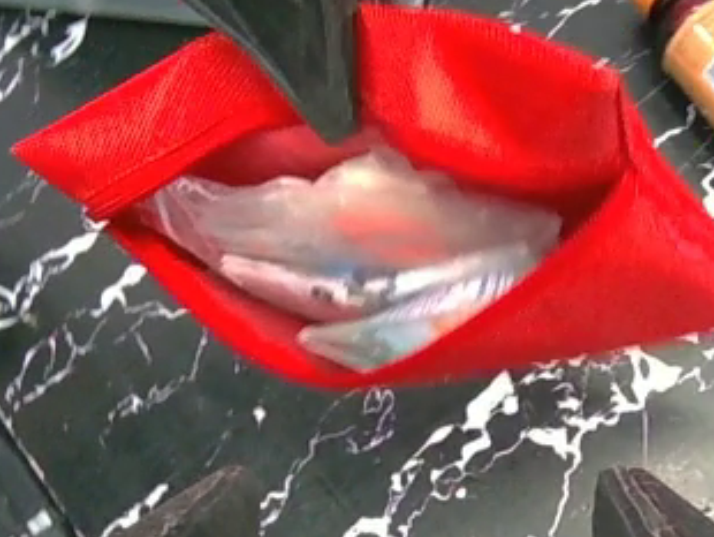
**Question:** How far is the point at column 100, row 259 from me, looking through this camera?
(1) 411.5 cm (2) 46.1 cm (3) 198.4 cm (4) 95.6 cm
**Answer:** (2) 46.1 cm

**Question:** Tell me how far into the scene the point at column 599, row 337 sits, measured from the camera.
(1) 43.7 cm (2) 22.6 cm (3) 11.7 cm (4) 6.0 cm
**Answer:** (2) 22.6 cm

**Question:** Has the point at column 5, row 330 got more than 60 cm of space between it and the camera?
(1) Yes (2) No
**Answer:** (2) No

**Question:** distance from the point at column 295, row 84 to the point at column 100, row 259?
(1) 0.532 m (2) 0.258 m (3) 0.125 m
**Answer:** (2) 0.258 m

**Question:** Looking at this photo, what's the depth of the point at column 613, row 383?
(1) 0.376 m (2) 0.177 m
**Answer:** (1) 0.376 m

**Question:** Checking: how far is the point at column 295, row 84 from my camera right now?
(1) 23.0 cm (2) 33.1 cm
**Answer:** (1) 23.0 cm

